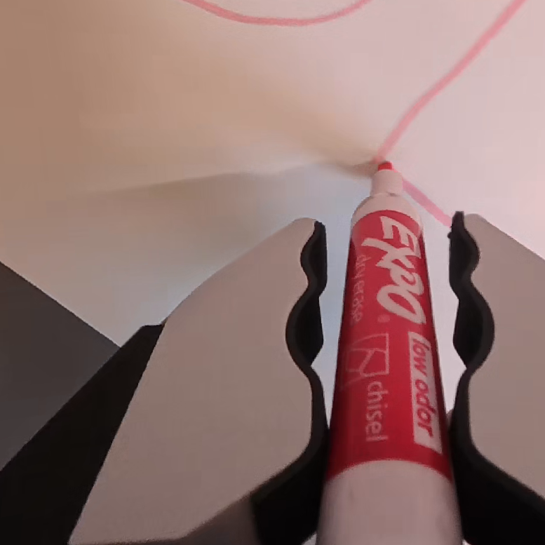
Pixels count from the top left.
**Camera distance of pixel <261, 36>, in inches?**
Approx. 5.9 inches.

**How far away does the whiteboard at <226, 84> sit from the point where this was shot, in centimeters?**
Approx. 15.7 centimeters.

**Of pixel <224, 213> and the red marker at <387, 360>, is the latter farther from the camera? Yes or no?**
No.

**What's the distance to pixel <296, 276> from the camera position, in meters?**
Approx. 0.107 meters.

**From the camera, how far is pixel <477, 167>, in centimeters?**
Approx. 14.9 centimeters.

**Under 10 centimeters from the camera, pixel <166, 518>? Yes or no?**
Yes.

